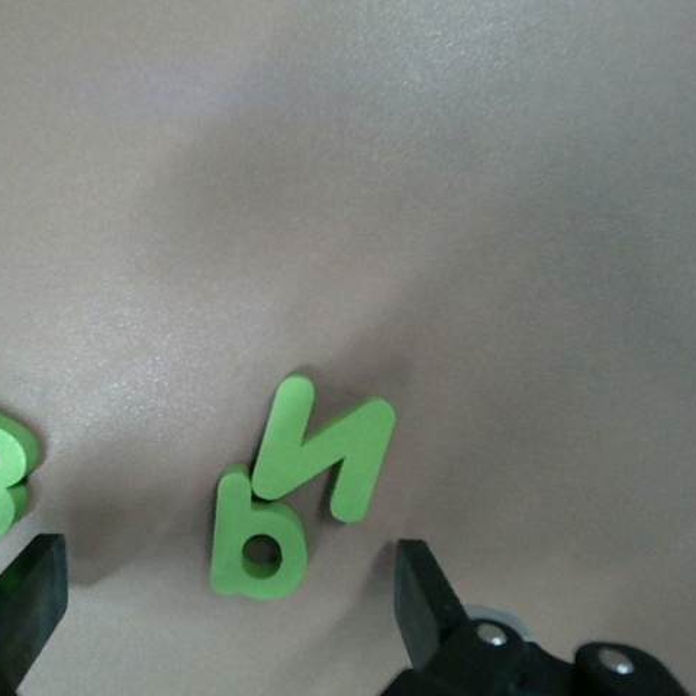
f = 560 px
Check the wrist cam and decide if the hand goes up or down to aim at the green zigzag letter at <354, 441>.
up
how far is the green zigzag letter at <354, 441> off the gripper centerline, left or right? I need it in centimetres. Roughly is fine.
right by 3 cm
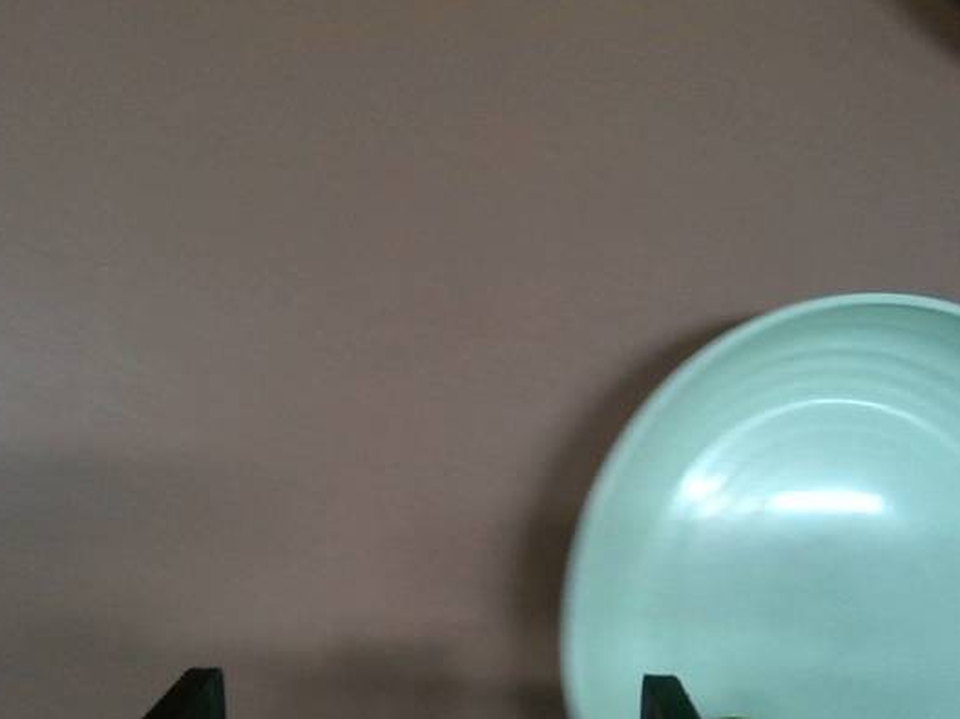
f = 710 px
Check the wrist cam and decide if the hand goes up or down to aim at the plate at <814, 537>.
up
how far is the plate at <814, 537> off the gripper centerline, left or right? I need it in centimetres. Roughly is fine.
right by 12 cm
